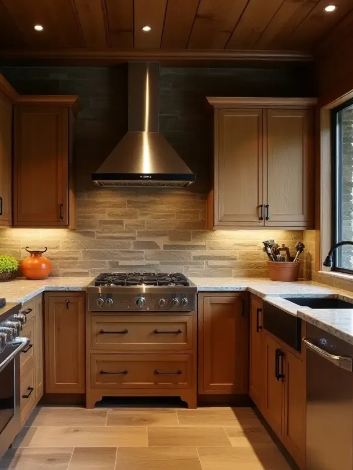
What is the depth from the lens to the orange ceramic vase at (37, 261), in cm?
355.7
